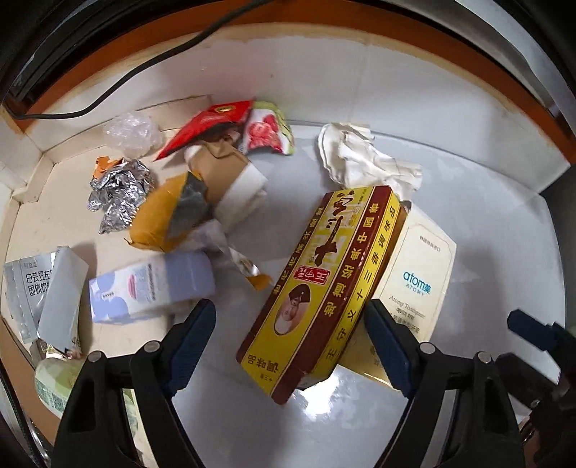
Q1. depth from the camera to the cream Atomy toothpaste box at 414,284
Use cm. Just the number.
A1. 12.3

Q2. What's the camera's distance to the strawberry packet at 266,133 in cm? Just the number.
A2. 18.3

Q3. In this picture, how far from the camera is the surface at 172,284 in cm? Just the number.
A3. 13.0

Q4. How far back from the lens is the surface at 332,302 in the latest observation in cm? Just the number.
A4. 11.2

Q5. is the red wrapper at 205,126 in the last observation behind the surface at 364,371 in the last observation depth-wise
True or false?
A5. true

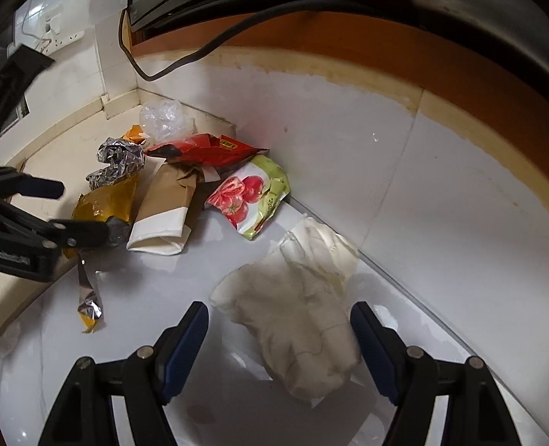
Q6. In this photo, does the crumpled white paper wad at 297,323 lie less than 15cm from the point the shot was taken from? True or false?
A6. true

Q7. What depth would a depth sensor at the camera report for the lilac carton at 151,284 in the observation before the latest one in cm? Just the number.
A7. 12.7

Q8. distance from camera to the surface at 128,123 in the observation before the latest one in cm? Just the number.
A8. 16.3

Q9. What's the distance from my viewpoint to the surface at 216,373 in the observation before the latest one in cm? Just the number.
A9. 14.3

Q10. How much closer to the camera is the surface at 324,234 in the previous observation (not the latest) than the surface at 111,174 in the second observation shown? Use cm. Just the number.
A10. 3.6

